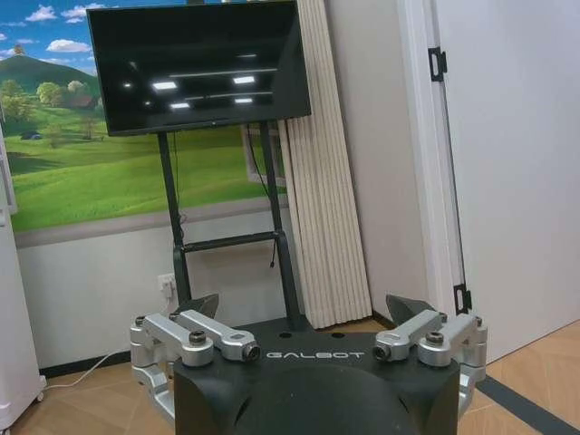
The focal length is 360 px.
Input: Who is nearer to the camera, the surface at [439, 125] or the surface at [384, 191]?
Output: the surface at [439, 125]
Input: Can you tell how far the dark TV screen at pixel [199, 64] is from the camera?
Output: 1.66 metres
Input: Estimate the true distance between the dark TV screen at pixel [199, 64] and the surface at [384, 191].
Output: 1.06 metres
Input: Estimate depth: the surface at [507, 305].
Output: 1.48 metres
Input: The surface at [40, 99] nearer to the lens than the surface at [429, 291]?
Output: no
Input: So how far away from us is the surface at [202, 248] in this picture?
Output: 1.66 metres
